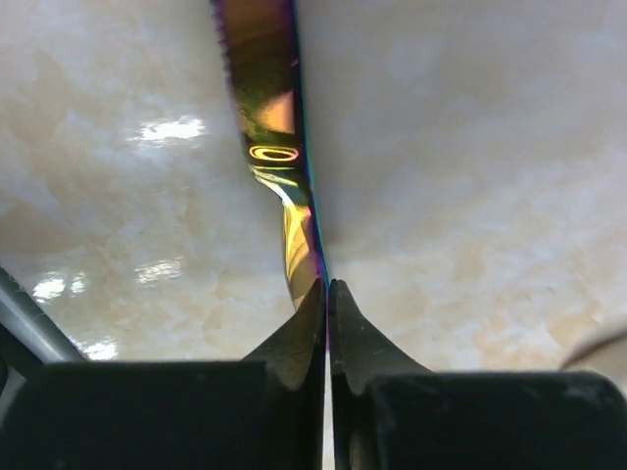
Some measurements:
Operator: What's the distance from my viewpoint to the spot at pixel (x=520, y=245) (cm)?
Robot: 17.3
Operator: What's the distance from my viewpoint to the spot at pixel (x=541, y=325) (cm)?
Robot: 22.1
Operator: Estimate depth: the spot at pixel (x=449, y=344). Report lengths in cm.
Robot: 22.2
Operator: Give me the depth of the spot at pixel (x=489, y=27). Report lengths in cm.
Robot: 10.9
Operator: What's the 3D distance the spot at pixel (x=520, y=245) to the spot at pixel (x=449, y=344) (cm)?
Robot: 7.4
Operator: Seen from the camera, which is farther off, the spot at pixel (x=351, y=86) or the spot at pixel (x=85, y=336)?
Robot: spot at pixel (x=85, y=336)
